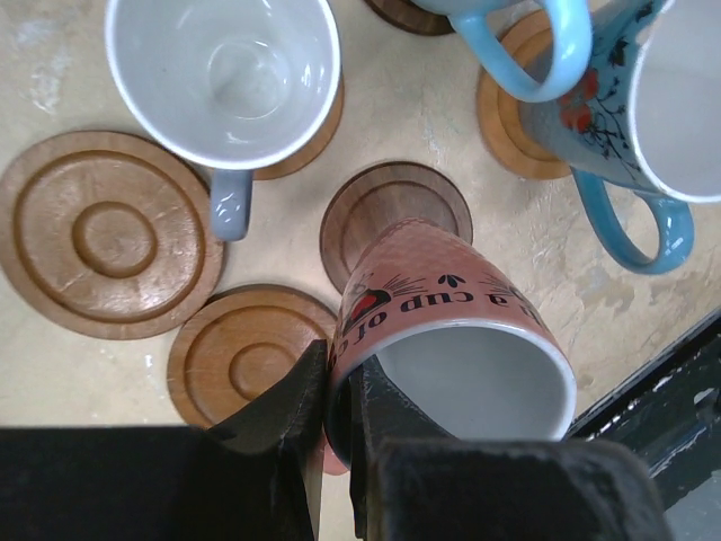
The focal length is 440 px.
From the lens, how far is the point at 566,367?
11.1cm

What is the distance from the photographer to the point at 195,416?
25.9 cm

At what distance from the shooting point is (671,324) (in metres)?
0.31

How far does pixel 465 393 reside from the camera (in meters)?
0.15

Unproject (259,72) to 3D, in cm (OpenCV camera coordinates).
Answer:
(-5.3, -10.0, 21.6)

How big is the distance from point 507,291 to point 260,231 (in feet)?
0.52

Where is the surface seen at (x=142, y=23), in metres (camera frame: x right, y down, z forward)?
(-0.070, -0.078, 0.135)

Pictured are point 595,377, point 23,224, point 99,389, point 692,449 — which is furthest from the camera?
point 692,449

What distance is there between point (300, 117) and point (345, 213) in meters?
0.09

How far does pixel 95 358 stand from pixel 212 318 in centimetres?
7.5

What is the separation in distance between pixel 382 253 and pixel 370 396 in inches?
2.85

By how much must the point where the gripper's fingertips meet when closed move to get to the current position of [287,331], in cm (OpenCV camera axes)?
(-3.7, 0.9, 10.7)

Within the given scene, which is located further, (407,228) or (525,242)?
(525,242)

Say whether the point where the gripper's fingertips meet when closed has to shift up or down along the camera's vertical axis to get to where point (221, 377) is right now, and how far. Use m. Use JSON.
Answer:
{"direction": "down", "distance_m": 0.035}

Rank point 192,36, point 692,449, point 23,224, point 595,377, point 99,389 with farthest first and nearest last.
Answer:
point 692,449 → point 595,377 → point 99,389 → point 23,224 → point 192,36

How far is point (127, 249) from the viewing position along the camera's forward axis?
229mm

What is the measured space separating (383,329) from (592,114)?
0.12 meters

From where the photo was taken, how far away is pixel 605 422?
32.6 centimetres

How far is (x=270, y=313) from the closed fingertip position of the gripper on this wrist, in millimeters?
111

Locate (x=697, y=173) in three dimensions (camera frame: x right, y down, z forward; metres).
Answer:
(0.131, -0.040, 0.171)

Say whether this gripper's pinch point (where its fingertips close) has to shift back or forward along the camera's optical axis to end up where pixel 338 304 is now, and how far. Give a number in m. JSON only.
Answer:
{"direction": "forward", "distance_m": 0.115}

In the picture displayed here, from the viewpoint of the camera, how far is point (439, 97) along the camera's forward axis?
238 mm

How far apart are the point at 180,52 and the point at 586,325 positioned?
0.941 feet

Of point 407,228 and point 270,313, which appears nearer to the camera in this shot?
point 407,228

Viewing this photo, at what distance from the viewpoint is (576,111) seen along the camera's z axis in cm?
17.0

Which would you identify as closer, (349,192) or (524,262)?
(349,192)

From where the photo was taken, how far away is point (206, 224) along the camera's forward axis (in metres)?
0.23
